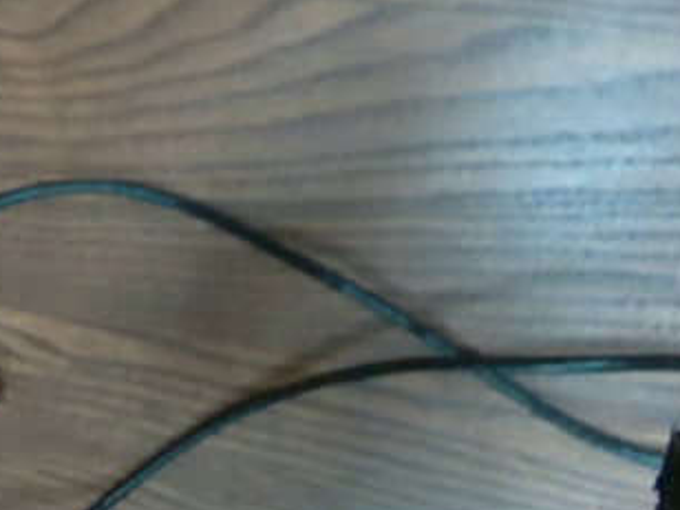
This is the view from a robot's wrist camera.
depth to the point at (124, 65) (cm) ... 24.4
depth to the point at (93, 3) (cm) ... 24.4
depth to the point at (206, 65) (cm) ... 24.1
depth to the point at (497, 471) (cm) ... 24.0
depth to the point at (323, 243) (cm) ... 24.1
